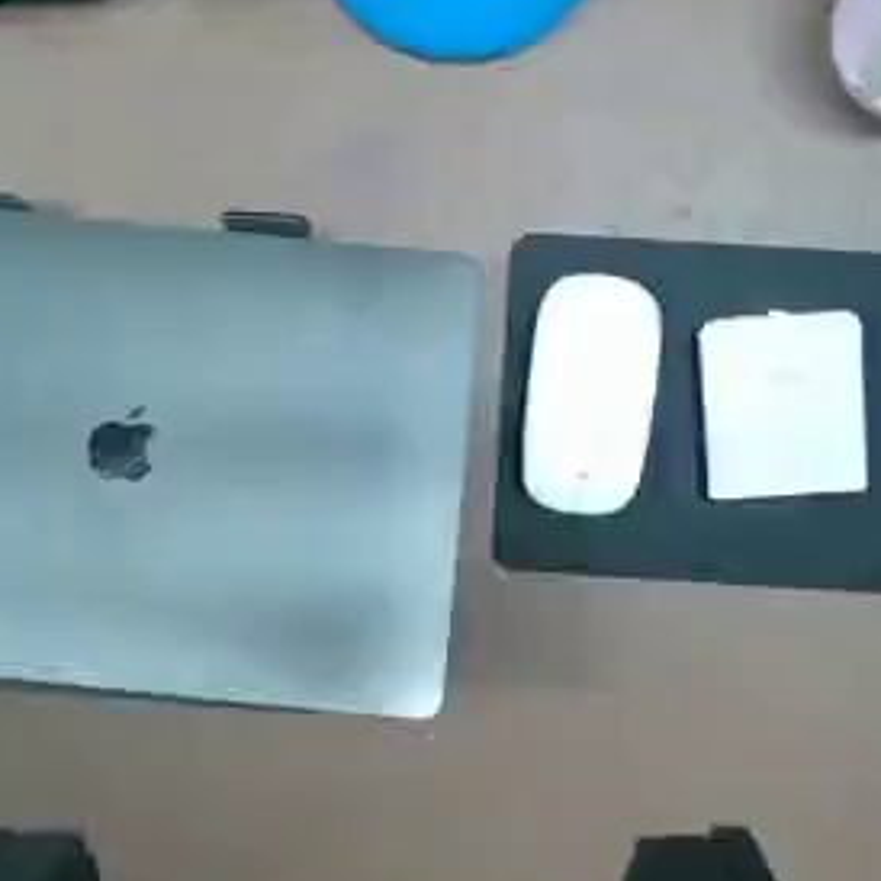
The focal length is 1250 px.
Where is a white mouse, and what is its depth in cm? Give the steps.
Pixel: (596, 358)
Endpoints: (577, 514), (604, 274)
Size in pixels = √((604 - 577)² + (514 - 274)²) = 242 px
Actual size ≈ 11.3 cm
Depth = focal length × actual size / size in pixels = 1250 × 11.3 / 242 = 58.4 cm
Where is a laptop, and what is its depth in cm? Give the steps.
Pixel: (94, 454)
Endpoints: (89, 686), (135, 225)
Size in pixels = √((135 - 89)² + (686 - 225)²) = 463 px
Actual size ≈ 20.9 cm
Depth = focal length × actual size / size in pixels = 1250 × 20.9 / 463 = 56.4 cm
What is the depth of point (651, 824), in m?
0.626
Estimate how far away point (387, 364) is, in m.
0.561
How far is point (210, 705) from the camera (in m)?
0.631
